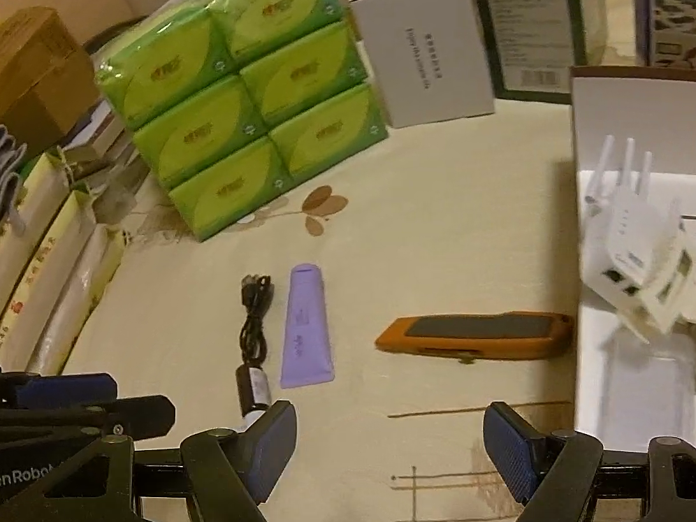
How long is the orange utility knife, as best you can tell? No need to be exact. Answer: 144mm.
Width of the orange utility knife greater than 70mm? (Y/N) Answer: N.
What depth would a depth sensor at the camera report for the orange utility knife? No need to be exact. Answer: 327mm.
